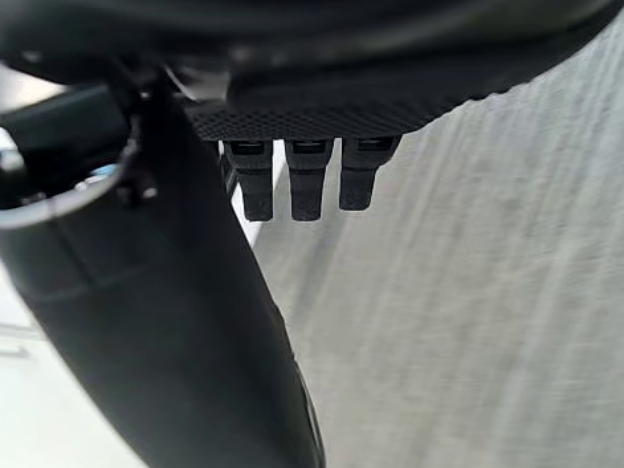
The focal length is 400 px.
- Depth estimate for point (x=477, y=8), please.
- 51 mm
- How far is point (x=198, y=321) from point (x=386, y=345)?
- 773 mm
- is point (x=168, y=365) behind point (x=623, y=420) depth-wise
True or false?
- False
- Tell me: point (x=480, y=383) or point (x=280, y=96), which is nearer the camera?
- Point (x=280, y=96)
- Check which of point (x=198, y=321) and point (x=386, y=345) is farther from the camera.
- Point (x=386, y=345)
